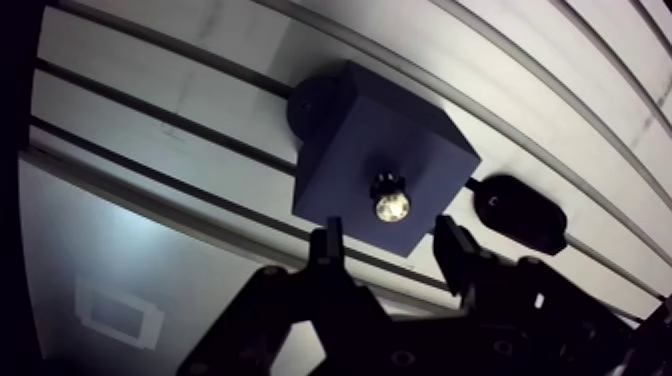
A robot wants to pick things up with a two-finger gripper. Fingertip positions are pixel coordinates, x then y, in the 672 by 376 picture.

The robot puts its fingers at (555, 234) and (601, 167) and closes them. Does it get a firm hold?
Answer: No

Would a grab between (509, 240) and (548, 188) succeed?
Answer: Yes

